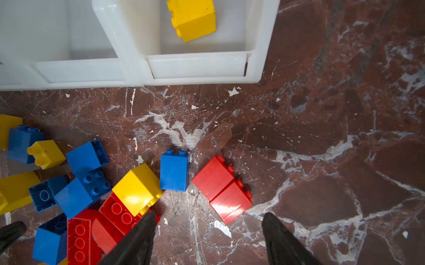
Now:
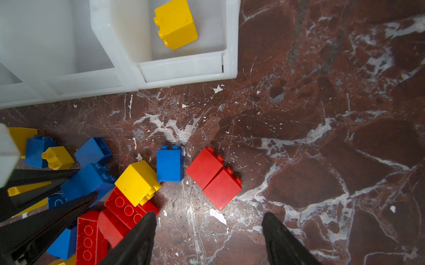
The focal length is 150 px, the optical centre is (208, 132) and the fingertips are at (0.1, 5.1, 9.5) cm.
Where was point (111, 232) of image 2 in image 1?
[106, 240]
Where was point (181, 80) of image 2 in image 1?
[195, 80]
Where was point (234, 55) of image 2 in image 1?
[262, 58]
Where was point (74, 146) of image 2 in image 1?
[66, 141]
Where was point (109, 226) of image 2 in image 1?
[103, 233]
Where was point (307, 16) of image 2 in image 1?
[341, 18]
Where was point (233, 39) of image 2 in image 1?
[264, 40]
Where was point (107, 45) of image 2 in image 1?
[110, 30]
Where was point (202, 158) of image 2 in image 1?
[211, 167]
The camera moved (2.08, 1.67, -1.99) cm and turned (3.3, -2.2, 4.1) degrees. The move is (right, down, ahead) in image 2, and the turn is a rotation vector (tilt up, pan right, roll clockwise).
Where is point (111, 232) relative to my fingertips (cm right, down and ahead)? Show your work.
In image 1: (106, 240)
Lens distortion: small
Without the rotation = (106, 240) rotated by (-3.3, 2.2, -4.1) degrees = (118, 258)
Disparity in y = 258 - 232 = 26 px
Pixels from centre = 258 - 132 = 126 px
Depth = (focal length × move down - pixels from centre × move ahead) / disparity = (150 × 1.67 - 126 × (-1.99)) / 26 = (250.5 - (-250.74)) / 26 = 501.24 / 26 = 19.3 cm
Right of the camera ≈ -12.5 cm
Down from the camera ≈ 12.0 cm
From the fingertips = (right, down, depth) - fingertips = (-12.5, 12.0, 19.3) - (0.1, 5.1, 9.5) = (-12.6, 6.9, 9.8) cm
Between the fingers? no
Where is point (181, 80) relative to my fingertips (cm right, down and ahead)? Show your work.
In image 1: (195, 80)
Lens distortion: small
Without the rotation = (195, 80) rotated by (-3.3, 2.2, -4.1) degrees = (198, 90)
Disparity in x = 198 - 181 = 17 px
Pixels from centre = 198 - 208 = -10 px
Depth = (focal length × move right - pixels from centre × move ahead) / disparity = (150 × 2.08 - (-10) × (-1.99)) / 17 = (312 - 19.9) / 17 = 292.1 / 17 = 17.2 cm
Right of the camera ≈ -3.0 cm
Down from the camera ≈ -5.6 cm
From the fingertips = (right, down, depth) - fingertips = (-3.0, -5.6, 17.2) - (0.1, 5.1, 9.5) = (-3.1, -10.7, 7.7) cm
Between the fingers? no
